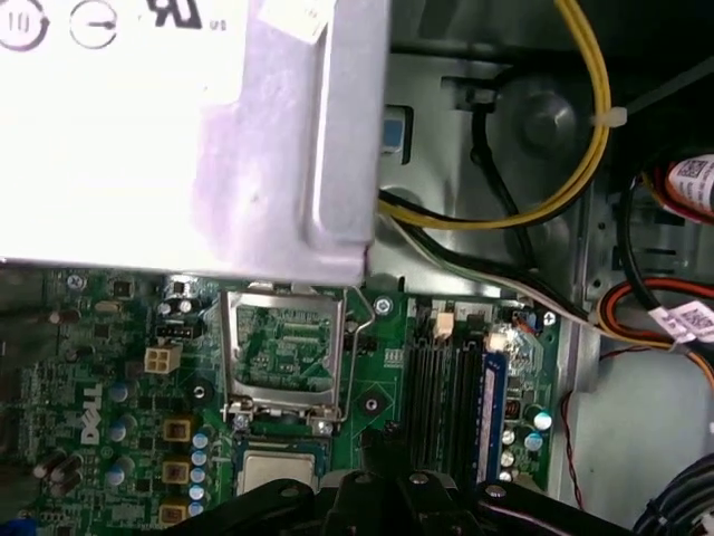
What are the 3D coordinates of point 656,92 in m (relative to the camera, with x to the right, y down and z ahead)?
(0.116, -0.071, 0.170)

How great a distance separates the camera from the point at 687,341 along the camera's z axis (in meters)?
0.129

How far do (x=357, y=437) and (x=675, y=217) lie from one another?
17.5 cm

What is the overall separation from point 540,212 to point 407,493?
0.321 ft

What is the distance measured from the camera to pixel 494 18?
168 millimetres

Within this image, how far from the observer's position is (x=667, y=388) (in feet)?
0.690

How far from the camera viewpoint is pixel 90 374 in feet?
0.630

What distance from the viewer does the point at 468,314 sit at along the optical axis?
194mm

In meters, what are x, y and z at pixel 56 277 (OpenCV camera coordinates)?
(-0.131, 0.002, 0.190)

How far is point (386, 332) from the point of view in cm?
19.5

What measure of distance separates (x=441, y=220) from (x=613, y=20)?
9.8cm

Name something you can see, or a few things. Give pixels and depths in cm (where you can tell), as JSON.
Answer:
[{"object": "white label", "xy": [190, 123], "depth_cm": 5.0}, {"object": "cpu", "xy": [280, 477]}]

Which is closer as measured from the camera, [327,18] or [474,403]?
[327,18]

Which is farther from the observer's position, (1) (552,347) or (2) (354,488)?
(1) (552,347)

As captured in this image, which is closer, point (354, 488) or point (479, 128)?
point (354, 488)

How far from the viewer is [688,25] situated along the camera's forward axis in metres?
0.157

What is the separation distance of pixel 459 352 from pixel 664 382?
0.108 meters

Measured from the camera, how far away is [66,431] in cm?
19.2
